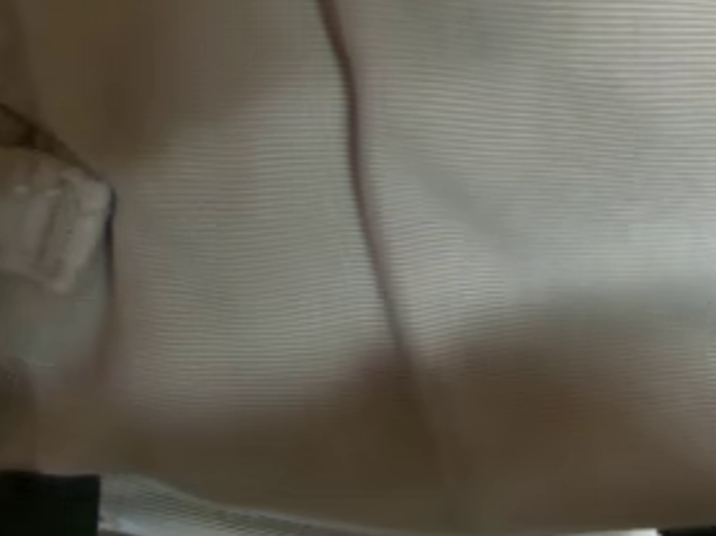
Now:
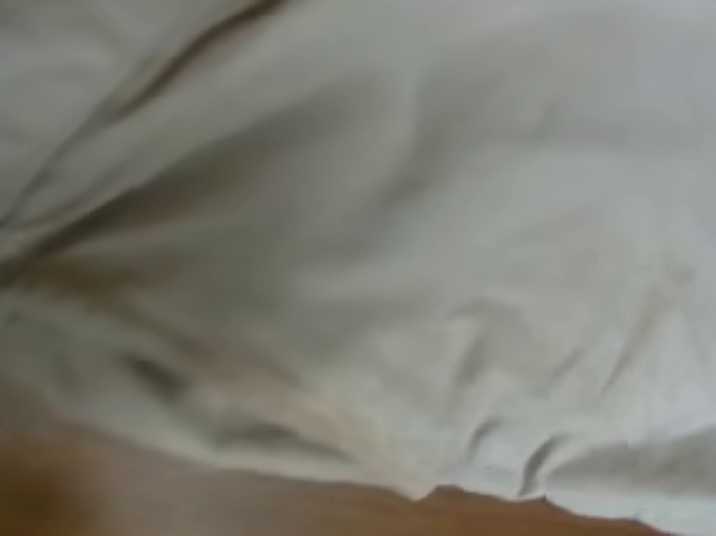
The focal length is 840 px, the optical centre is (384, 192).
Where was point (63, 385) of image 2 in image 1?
out of view
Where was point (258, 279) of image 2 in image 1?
out of view
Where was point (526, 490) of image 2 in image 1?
out of view
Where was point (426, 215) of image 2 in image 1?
out of view
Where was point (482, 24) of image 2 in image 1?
out of view
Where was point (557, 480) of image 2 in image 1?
out of view
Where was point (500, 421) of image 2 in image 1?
out of view
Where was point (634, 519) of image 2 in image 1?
out of view
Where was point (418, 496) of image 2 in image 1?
out of view
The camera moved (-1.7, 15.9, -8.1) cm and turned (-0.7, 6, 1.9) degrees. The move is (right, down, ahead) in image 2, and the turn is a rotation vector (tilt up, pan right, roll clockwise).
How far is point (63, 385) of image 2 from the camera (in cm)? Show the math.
Match in image 1: out of view, so can't triangulate
Depth ≈ 22.4 cm
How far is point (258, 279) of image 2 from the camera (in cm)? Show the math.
Match in image 1: out of view, so can't triangulate
Depth ≈ 22.9 cm
